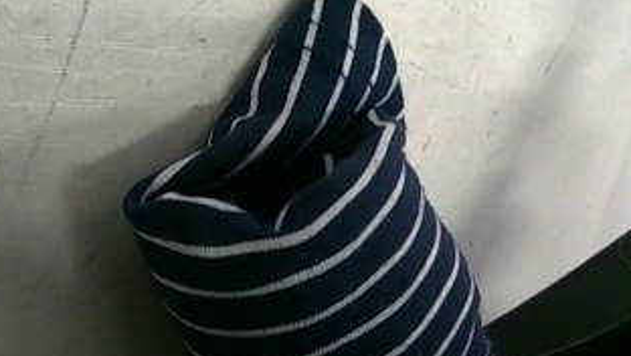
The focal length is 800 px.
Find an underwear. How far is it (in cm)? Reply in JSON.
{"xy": [318, 324], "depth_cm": 11.3}
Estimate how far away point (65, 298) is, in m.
0.112
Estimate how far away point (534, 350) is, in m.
0.186
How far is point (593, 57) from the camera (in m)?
0.275
